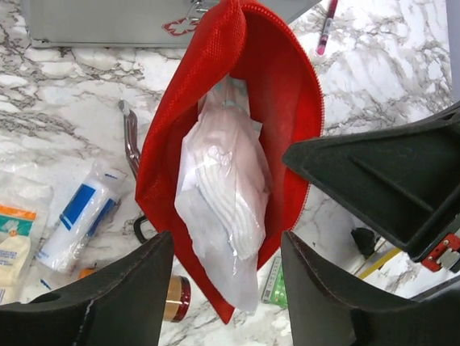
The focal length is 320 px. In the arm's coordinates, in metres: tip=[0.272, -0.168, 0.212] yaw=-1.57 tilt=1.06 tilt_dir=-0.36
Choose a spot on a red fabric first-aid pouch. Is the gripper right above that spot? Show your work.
Red fabric first-aid pouch: at (241, 40)
Where the gripper would land: (212, 236)
Gap right in the picture ≈ -0.008 m (as if seen from straight overhead; perspective puts the point's pixel right of the landing spot)
Gap up in the picture ≈ 0.082 m
Picture right, in the arm's axes = (cos(yaw), sin(yaw)) = (cos(-1.57), sin(-1.57)) = (0.001, -1.000)
Picture up, in the arm's axes = (-sin(yaw), cos(yaw)) = (1.000, 0.001)
Move = gap right · picture right + gap up · picture up = -0.008 · (0.001, -1.000) + 0.082 · (1.000, 0.001) = (0.082, 0.008) m
Target = tip + move = (0.272, -0.168) + (0.082, 0.008) = (0.354, -0.160) m
Length of the move = √(0.082² + 0.008²) = 0.082 m
Lined up (within 0.02 m)? 0.082 ≥ 0.02, so no
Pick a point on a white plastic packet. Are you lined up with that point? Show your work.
White plastic packet: at (223, 187)
Where the gripper would land: (212, 236)
Gap right in the picture ≈ 0.002 m
Gap up in the picture ≈ 0.025 m
Picture right, in the arm's axes = (cos(yaw), sin(yaw)) = (cos(-1.57), sin(-1.57)) = (0.001, -1.000)
Picture up, in the arm's axes = (-sin(yaw), cos(yaw)) = (1.000, 0.001)
Move = gap right · picture right + gap up · picture up = 0.002 · (0.001, -1.000) + 0.025 · (1.000, 0.001) = (0.025, -0.002) m
Target = tip + move = (0.272, -0.168) + (0.025, -0.002) = (0.297, -0.170) m
Length of the move = √(0.025² + (-0.002)²) = 0.025 m
Lined up (within 0.02 m)? 0.025 ≥ 0.02, so no
